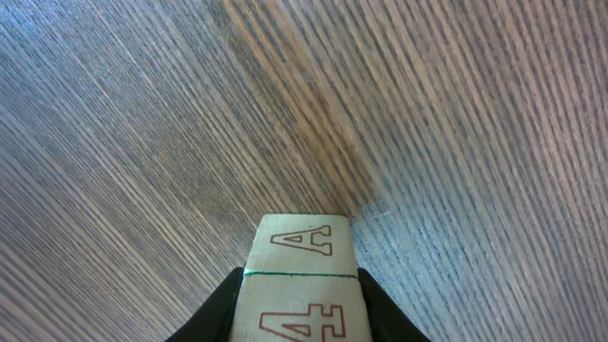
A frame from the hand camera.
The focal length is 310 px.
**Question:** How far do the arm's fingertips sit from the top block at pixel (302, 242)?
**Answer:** about 1.4 cm

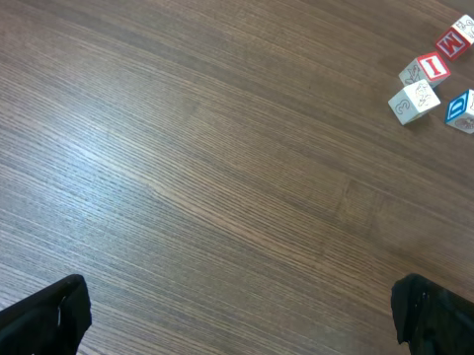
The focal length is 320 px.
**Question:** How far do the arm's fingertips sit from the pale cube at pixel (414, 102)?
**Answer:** about 29.7 cm

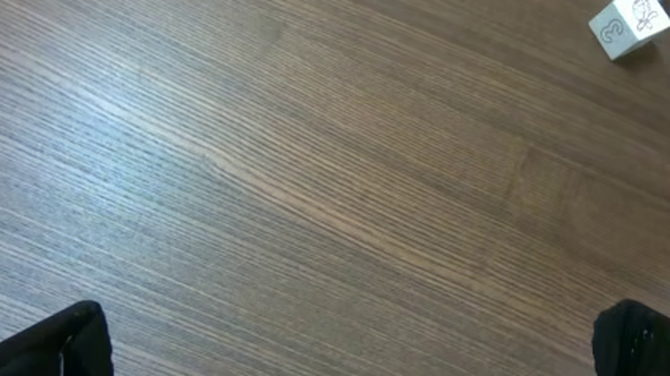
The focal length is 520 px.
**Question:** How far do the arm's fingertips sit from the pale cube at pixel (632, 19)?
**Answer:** about 29.6 cm

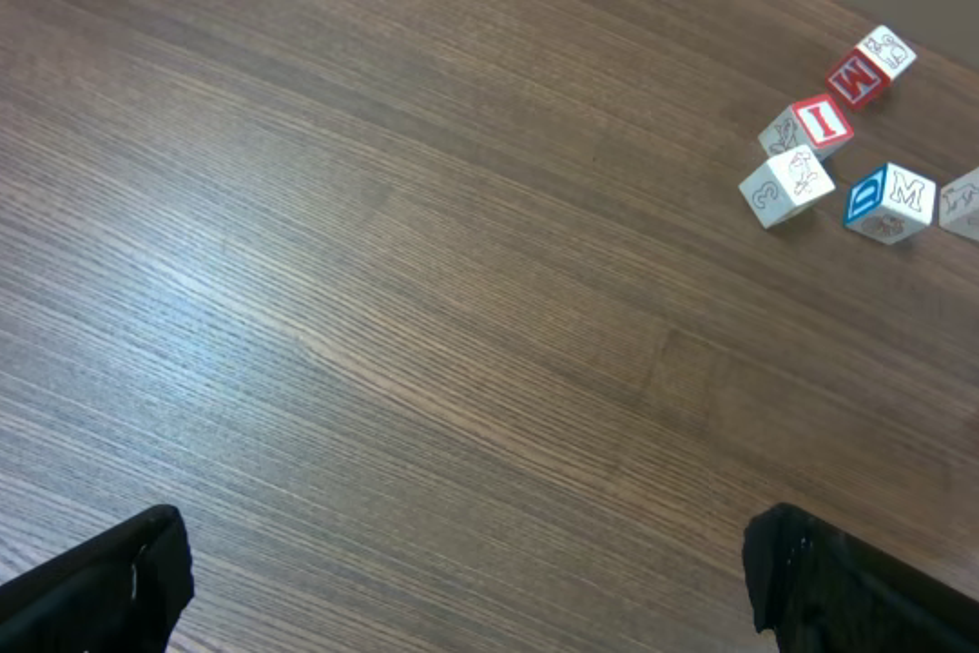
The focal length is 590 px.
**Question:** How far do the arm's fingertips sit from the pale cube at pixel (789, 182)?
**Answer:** about 29.6 cm

